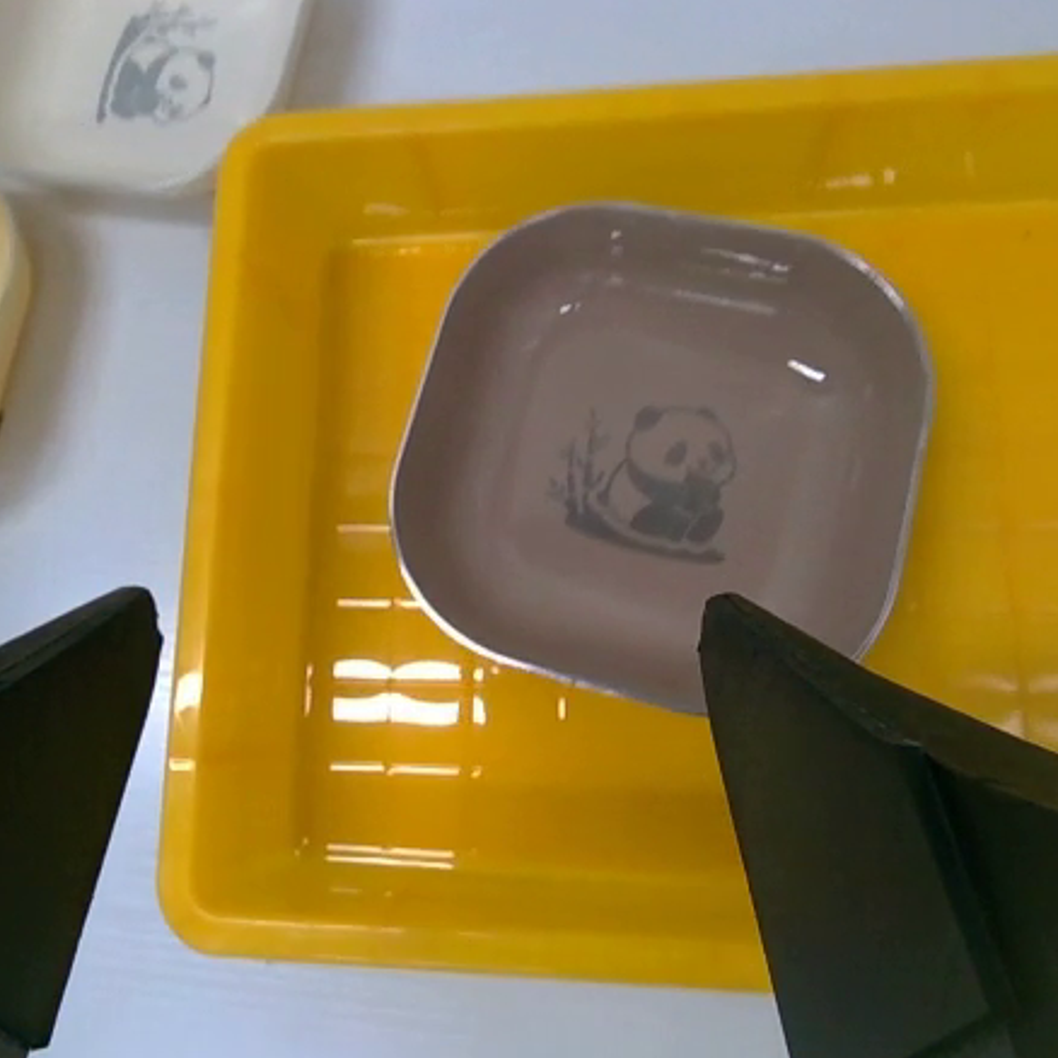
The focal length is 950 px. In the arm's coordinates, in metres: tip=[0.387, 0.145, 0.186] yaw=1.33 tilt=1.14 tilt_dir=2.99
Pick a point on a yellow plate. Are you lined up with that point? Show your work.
Yellow plate: at (387, 800)
Where the gripper would land if lowered vertically: (529, 671)
Gap right in the image ~ -0.053 m
Gap up in the image ~ -0.037 m
Image right, in the arm's axes = (cos(yaw), sin(yaw)) = (cos(1.33), sin(1.33)) = (0.238, 0.971)
Image up, in the arm's axes = (-sin(yaw), cos(yaw)) = (-0.971, 0.238)
Move = gap right * image right + gap up * image up = -0.053 * (0.238, 0.971) + (-0.037) * (-0.971, 0.238) = (0.023, -0.060) m
Goal = tip + move = (0.387, 0.145) + (0.023, -0.060) = (0.410, 0.085) m
Length of the move = sqrt(0.023**2 + (-0.060)**2) = 0.064 m
Lined up (within 0.02 m)? 0.064 >= 0.02, so no
